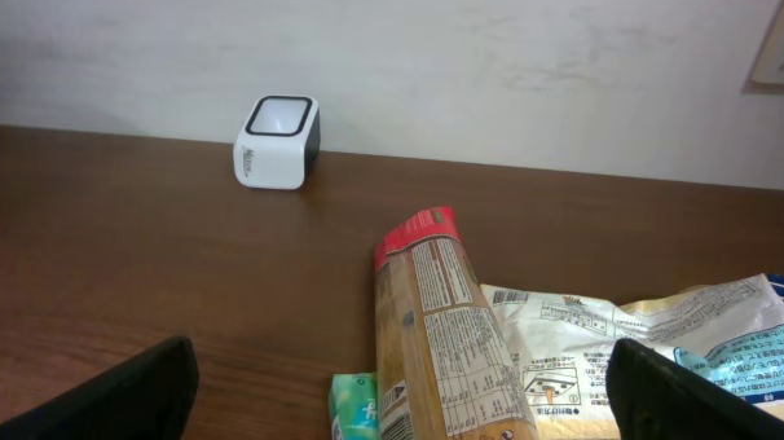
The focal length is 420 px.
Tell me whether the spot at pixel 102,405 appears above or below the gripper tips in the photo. below
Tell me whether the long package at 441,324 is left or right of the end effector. right
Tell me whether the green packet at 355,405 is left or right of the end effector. left
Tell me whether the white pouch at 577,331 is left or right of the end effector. right
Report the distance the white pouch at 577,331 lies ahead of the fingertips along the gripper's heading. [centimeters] 13.7 cm
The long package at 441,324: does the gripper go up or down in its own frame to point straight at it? down
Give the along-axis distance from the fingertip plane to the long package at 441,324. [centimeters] 13.1 cm
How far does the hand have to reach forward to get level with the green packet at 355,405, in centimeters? 10.4 cm
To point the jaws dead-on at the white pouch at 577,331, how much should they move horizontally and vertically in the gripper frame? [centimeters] right 11.2 cm; down 11.2 cm
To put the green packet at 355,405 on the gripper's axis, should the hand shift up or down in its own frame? down
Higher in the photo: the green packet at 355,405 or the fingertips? the fingertips
